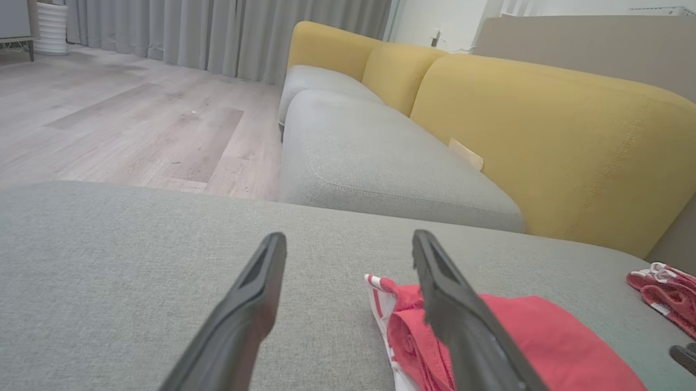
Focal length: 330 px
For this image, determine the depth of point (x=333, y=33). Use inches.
Looks like 107.7in.

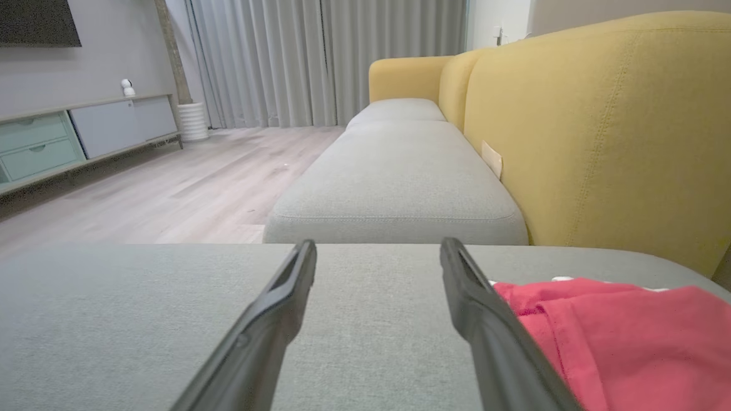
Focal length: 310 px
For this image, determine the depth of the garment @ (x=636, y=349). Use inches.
Looks like 7.1in.

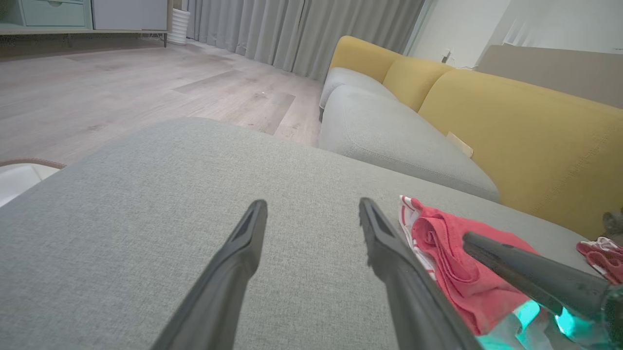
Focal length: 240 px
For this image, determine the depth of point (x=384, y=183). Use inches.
Looks like 16.6in.

